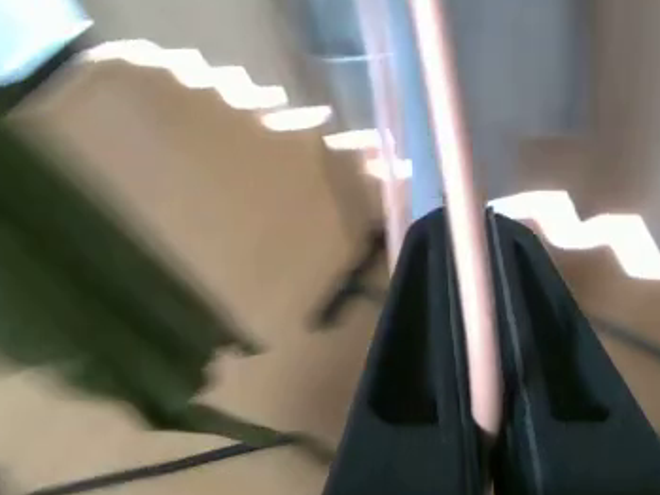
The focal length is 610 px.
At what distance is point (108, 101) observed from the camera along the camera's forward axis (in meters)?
1.748

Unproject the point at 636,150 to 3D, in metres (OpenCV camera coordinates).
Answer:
(0.527, -0.168, 1.003)

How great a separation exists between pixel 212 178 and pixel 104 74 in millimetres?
533

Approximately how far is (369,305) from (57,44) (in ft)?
4.003

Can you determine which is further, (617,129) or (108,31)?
(108,31)

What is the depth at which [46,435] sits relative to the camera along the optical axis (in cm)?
131.0

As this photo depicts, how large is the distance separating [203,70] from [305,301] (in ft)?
2.150

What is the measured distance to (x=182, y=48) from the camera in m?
1.528

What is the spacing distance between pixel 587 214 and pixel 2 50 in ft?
5.566

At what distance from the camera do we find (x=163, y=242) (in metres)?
1.482

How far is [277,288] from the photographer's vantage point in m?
1.330

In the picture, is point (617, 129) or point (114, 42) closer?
point (617, 129)

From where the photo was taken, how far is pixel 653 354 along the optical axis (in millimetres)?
1016

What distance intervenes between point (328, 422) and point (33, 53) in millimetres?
1454

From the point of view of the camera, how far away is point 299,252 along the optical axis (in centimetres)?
135.7

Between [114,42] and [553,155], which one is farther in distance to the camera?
[114,42]

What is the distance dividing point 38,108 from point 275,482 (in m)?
1.258

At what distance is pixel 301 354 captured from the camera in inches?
48.90

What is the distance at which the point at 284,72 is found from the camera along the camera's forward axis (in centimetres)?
138.8

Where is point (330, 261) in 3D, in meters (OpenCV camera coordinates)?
(0.006, 0.032, 1.325)

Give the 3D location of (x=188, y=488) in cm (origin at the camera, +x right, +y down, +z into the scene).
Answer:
(-25.3, 44.2, 117.3)
